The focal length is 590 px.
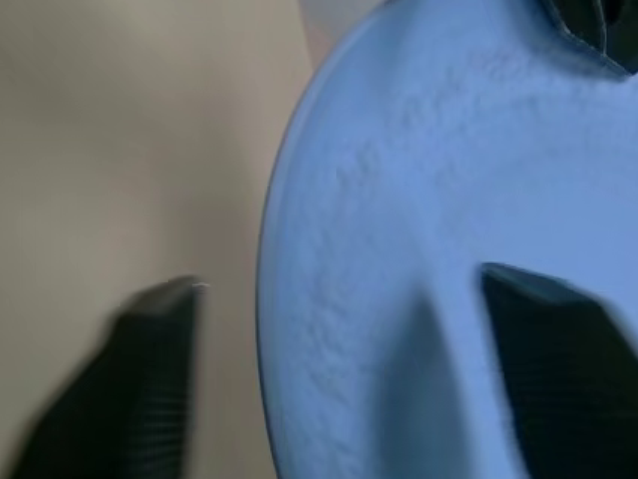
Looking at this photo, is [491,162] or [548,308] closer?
[548,308]

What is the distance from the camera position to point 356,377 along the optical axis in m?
0.103

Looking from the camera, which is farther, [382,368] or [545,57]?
[545,57]

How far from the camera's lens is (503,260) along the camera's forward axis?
132 millimetres

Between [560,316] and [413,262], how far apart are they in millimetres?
43

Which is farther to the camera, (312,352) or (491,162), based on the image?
(491,162)

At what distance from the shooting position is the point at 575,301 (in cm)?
8.4

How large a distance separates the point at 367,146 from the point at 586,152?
0.064 m

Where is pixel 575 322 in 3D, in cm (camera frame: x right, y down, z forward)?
(3.4, 1.1, 8.1)

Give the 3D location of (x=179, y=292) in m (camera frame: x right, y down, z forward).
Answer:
(-0.022, 0.008, 0.092)

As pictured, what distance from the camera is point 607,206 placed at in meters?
0.149

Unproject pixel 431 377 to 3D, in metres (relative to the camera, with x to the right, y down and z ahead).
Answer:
(0.021, 0.026, 0.113)

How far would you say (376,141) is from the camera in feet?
0.406

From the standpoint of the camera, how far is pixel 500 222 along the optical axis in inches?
5.34

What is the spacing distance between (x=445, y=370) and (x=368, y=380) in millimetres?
19

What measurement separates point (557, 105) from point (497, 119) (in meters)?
0.020

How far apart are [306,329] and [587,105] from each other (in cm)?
10.3

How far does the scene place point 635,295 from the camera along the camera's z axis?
142 mm

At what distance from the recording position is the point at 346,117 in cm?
11.7

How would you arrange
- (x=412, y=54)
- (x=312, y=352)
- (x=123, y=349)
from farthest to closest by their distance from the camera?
1. (x=412, y=54)
2. (x=312, y=352)
3. (x=123, y=349)

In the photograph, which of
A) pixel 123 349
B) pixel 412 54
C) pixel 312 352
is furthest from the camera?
pixel 412 54

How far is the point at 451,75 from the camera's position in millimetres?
138
